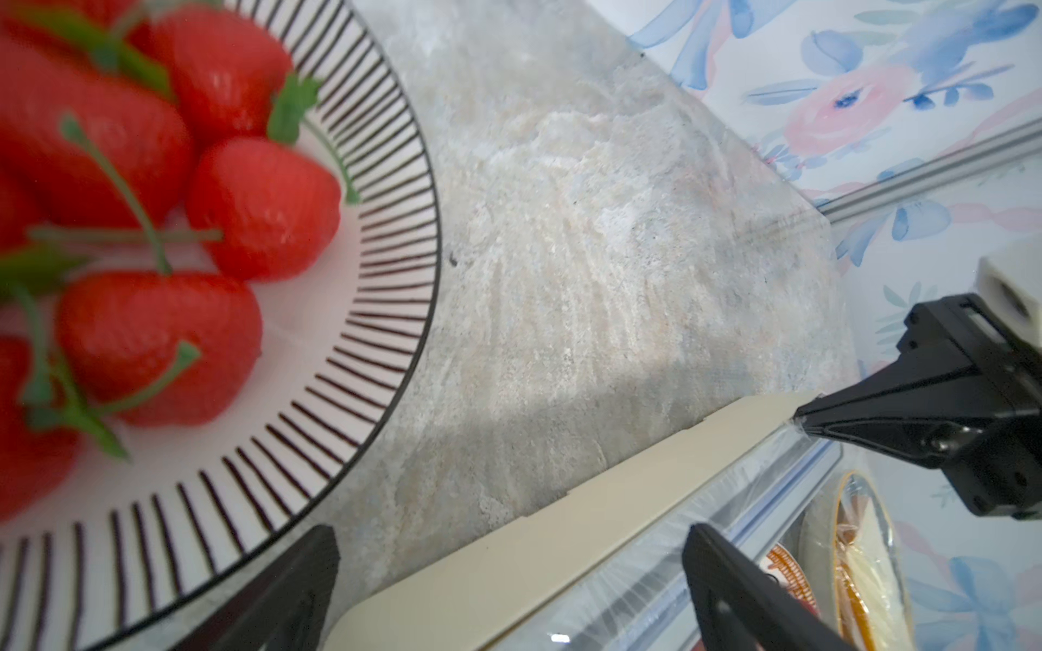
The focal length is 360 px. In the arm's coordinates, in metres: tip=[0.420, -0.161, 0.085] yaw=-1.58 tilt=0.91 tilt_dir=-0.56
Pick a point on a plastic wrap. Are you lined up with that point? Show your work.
Plastic wrap: at (646, 611)
Where the gripper would land if it went straight down: (420, 501)
Gap right in the picture ≈ 0.061 m
Gap up in the picture ≈ -0.031 m
Picture right, in the arm's axes = (cos(yaw), sin(yaw)) = (cos(-1.58), sin(-1.58)) = (-0.009, -1.000)
Picture up, in the arm's axes = (-sin(yaw), cos(yaw)) = (1.000, -0.009)
Move = gap right × picture right + gap up × picture up = 0.061 × (-0.009, -1.000) + (-0.031) × (1.000, -0.009) = (-0.032, -0.061) m
Target = tip + move = (0.420, -0.161) + (-0.032, -0.061) = (0.388, -0.222) m
Length of the move = √((-0.032)² + (-0.061)²) = 0.069 m
Lined up (within 0.02 m)? 0.069 ≥ 0.02, so no
